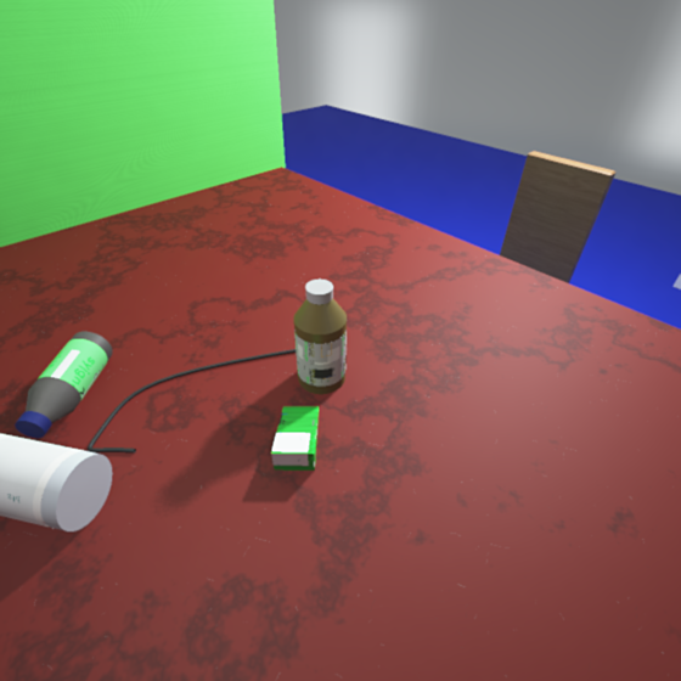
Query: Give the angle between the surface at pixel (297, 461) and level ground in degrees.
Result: 90
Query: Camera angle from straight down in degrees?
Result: 50
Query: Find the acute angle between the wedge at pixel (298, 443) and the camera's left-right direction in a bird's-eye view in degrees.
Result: 89
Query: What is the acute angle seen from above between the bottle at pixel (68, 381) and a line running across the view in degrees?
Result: 87
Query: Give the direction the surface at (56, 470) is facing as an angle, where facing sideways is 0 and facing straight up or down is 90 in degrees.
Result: 87
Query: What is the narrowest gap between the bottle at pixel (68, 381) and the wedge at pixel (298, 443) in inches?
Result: 9
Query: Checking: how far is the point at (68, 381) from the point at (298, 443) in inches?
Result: 11
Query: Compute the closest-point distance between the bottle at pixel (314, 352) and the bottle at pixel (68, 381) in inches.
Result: 10
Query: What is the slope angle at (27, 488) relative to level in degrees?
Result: 35
